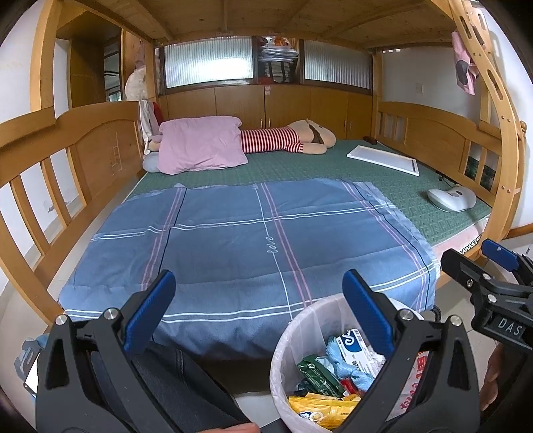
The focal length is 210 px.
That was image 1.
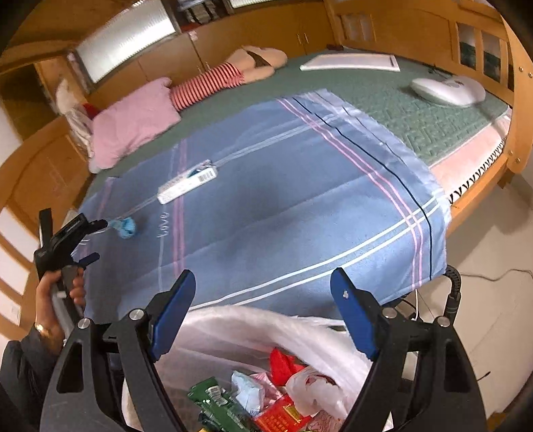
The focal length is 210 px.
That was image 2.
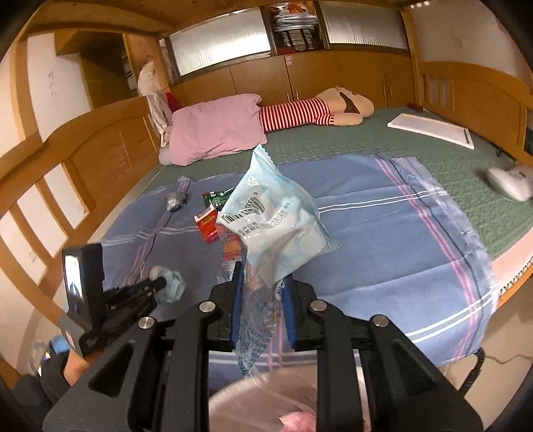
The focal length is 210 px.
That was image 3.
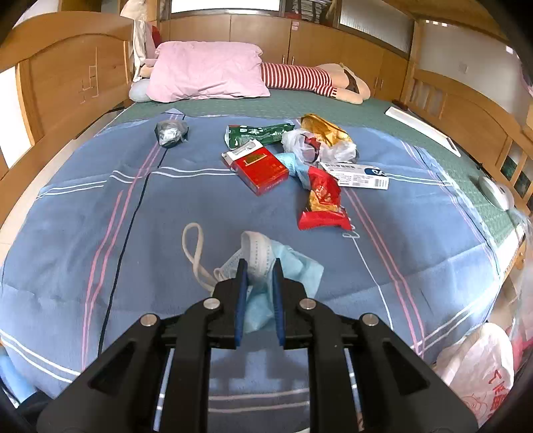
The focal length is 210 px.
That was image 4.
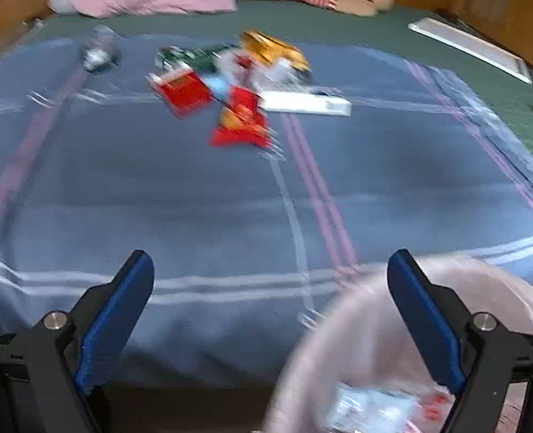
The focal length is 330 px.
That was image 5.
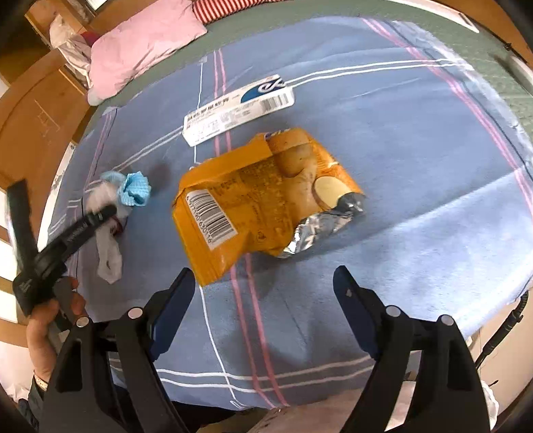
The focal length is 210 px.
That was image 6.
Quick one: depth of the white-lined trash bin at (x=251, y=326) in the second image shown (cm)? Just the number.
17.0

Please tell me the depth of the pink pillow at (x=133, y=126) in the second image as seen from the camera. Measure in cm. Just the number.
77.5

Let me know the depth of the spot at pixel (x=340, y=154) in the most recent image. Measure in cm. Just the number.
17.5

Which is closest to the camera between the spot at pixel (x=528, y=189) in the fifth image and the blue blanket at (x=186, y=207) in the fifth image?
blue blanket at (x=186, y=207) in the fifth image

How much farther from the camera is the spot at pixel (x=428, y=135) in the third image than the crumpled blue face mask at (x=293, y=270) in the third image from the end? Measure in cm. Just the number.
56.8

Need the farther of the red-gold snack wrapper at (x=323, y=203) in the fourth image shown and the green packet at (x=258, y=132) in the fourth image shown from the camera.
green packet

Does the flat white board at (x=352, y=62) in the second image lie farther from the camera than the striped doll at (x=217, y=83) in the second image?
no

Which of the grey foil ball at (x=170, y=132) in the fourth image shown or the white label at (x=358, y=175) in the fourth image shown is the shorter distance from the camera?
white label

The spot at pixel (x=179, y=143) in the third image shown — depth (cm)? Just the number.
91.2

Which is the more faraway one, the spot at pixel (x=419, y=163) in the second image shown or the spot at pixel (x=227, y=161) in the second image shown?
spot at pixel (x=227, y=161) in the second image shown

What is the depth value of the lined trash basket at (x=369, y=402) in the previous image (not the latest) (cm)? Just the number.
27.3

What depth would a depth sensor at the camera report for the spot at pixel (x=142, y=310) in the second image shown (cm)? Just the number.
6.9

